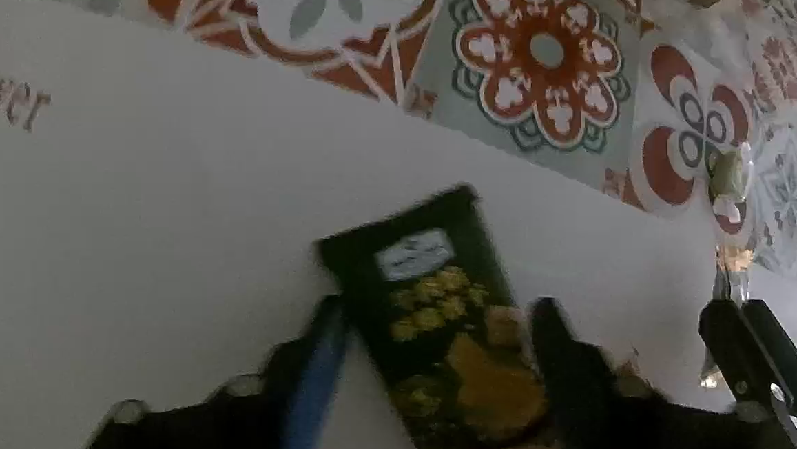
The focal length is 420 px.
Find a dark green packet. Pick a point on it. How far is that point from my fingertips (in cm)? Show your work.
Where the fingertips would meet: at (438, 309), depth ≈ 13.1 cm
Dark green packet: at (419, 276), depth ≈ 12.4 cm
Ahead = object depth - fingertip depth = 12.4 - 13.1 = -0.7 cm
Right of the fingertips ≈ -0.6 cm
Down from the fingertips ≈ -1.2 cm
Straight-line distance = √(ahead² + right² + down²) = √((-0.7)² + (-0.6)² + (-1.2)²) = 1.5 cm
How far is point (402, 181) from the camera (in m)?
0.136
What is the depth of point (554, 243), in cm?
14.5
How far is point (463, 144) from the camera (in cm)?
14.4
